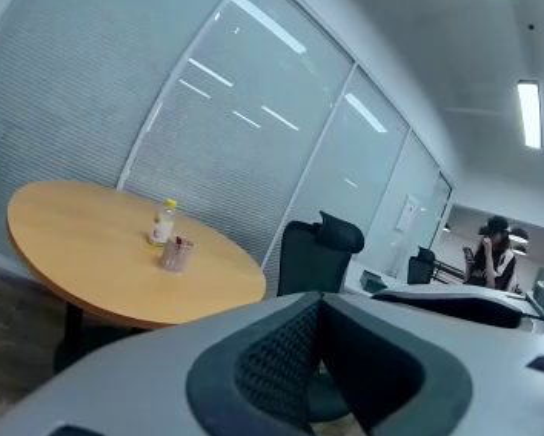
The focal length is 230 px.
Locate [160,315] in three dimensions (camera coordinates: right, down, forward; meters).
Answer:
(-0.268, 0.233, 0.540)

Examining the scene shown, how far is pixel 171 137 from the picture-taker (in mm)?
1314

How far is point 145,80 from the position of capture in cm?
113.1

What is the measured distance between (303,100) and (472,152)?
3.82 meters

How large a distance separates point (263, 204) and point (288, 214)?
23.6 centimetres

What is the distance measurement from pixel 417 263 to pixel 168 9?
341.1cm

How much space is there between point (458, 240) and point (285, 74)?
4380 millimetres

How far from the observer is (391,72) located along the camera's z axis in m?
1.85

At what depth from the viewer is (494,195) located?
2.84 metres

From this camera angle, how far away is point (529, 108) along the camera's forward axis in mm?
1254

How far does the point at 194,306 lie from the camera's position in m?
0.64

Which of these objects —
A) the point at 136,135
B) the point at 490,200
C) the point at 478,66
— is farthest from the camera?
the point at 490,200

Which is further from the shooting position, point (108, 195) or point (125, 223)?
point (108, 195)

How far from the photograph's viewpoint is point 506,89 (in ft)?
5.74

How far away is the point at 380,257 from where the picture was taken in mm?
2728

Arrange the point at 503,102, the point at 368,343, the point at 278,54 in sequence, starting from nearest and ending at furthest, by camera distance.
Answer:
the point at 368,343, the point at 278,54, the point at 503,102

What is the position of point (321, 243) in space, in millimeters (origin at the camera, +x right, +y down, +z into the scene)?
(234, 124, 1093)

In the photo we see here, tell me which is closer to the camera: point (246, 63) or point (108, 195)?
point (108, 195)

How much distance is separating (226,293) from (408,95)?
2.62 meters

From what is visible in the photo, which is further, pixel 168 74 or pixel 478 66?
pixel 478 66

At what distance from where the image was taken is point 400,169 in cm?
238.4

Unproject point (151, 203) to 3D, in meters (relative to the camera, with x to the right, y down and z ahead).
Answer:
(-0.703, -0.070, 1.330)

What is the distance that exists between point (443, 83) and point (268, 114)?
2.74 meters
